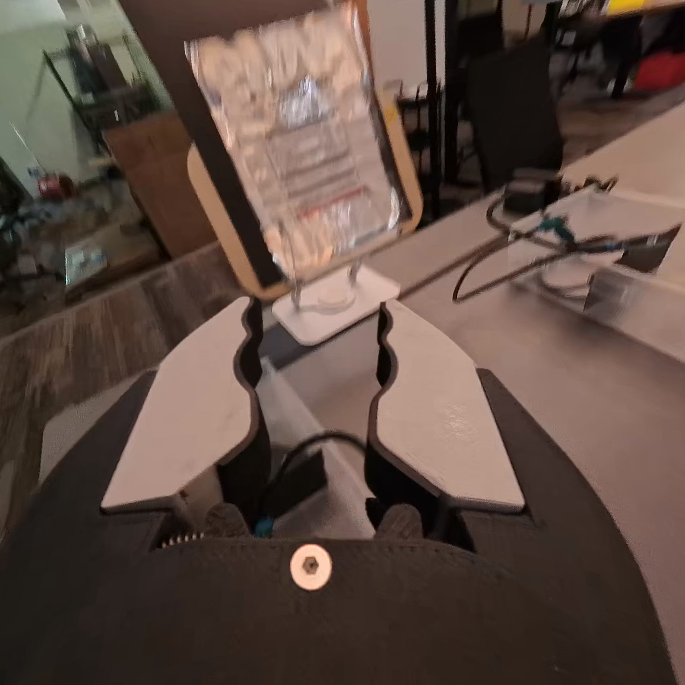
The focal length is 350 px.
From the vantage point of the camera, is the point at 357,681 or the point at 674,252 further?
the point at 674,252

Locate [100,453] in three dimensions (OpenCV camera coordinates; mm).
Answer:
(-49, 22, 69)

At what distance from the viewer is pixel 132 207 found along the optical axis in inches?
160.34

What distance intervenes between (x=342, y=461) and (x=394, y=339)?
35.3 cm

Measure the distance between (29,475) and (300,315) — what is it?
1557mm

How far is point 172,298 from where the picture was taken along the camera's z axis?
2263 millimetres

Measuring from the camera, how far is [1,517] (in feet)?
4.23

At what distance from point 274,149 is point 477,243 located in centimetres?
48.4

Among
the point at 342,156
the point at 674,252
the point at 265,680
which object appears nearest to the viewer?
the point at 265,680

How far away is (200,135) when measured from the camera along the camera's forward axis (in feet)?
1.37

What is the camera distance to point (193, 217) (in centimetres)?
256.3

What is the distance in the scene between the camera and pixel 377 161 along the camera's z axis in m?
0.54

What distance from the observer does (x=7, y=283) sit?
2.70m

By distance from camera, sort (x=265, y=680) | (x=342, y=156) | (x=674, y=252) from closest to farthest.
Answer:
(x=265, y=680)
(x=342, y=156)
(x=674, y=252)

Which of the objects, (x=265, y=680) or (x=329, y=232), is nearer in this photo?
(x=265, y=680)

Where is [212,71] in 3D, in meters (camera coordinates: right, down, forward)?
(-0.161, -0.336, 0.403)

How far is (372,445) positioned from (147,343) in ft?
7.13

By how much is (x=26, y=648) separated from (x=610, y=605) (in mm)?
80

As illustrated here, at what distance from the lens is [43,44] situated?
4.41 meters

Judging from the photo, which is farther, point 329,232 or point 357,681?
point 329,232

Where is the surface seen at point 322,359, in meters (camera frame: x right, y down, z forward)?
(-0.036, 0.025, 0.576)

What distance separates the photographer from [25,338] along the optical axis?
7.305 ft
